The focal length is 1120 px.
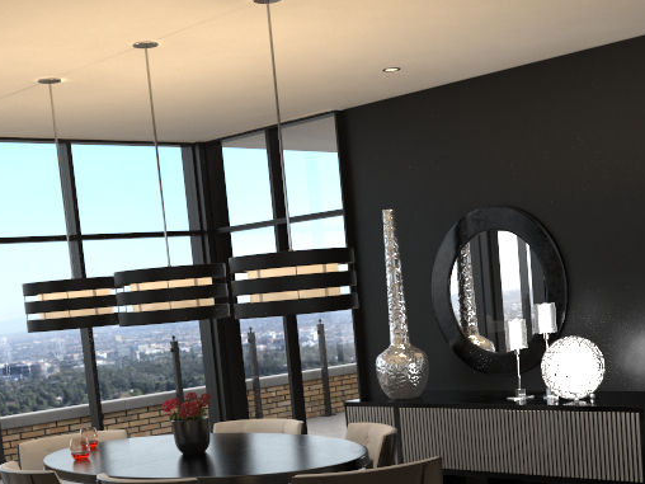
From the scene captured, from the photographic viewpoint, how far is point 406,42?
6.03m

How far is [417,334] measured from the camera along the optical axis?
7607 millimetres

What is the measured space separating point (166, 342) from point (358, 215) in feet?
6.35

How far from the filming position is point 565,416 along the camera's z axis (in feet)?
19.8

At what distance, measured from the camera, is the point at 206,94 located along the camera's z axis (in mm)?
7053

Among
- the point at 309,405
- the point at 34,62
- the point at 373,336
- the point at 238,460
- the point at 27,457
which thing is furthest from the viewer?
the point at 309,405

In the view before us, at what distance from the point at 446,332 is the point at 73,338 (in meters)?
2.78

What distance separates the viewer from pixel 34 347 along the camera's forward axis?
8.04 m

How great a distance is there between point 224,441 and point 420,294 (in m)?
2.25

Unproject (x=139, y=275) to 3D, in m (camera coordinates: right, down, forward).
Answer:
(-0.85, 0.16, 5.29)

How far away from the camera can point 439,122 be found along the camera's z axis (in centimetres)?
741

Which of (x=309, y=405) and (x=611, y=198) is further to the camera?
(x=309, y=405)

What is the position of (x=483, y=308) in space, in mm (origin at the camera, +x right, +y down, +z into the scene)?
(1028, 419, 7165)

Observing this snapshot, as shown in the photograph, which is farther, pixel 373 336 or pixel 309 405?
pixel 309 405

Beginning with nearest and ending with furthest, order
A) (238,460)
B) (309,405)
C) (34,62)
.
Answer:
1. (238,460)
2. (34,62)
3. (309,405)

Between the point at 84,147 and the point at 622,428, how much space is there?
181 inches

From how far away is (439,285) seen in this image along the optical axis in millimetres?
7411

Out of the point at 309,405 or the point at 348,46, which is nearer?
the point at 348,46

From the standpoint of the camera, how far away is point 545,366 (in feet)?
20.2

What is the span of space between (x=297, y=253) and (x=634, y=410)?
7.21 feet

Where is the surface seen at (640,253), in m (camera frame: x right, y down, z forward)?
(1.80, 0.06, 6.35)

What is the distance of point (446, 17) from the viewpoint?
5.53 meters

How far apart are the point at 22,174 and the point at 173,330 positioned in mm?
1643
